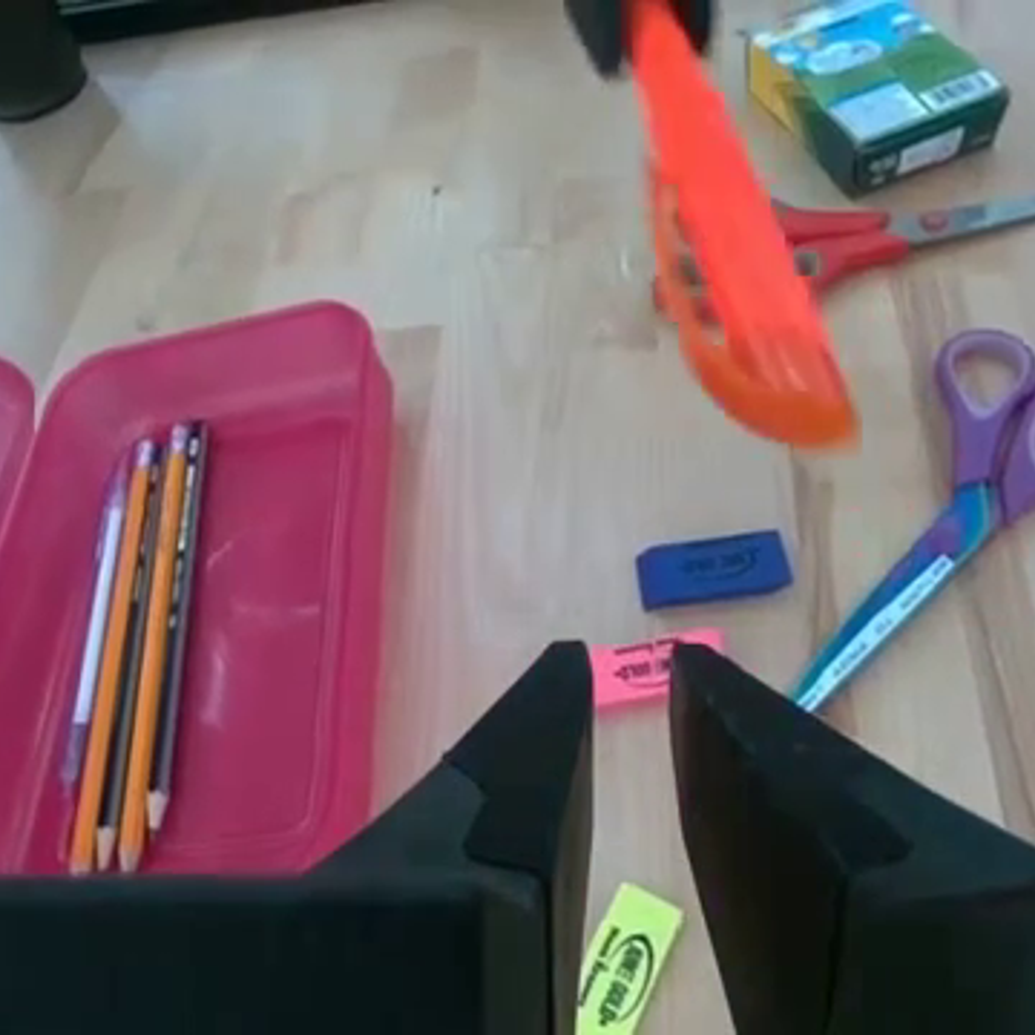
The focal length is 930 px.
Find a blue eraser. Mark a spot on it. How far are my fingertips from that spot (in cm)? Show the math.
Where the fingertips would meet: pixel (634, 687), depth: about 11.0 cm
Blue eraser: pixel (734, 564), depth: about 31.2 cm
Ahead = object depth - fingertip depth = 31.2 - 11.0 = 20.2 cm
Right of the fingertips: about 5.2 cm
Down from the fingertips: about -0.6 cm
Straight-line distance = sqrt(ahead^2 + right^2 + down^2) = sqrt(20.2^2 + 5.2^2 + (-0.6)^2) = 20.9 cm
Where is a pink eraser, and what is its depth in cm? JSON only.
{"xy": [628, 665], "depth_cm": 29.8}
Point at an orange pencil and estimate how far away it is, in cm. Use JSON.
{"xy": [142, 464], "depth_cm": 37.4}
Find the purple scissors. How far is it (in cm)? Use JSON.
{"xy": [1010, 475], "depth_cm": 31.1}
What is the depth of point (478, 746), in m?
0.078
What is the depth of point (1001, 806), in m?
0.262
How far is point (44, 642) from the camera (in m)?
0.335
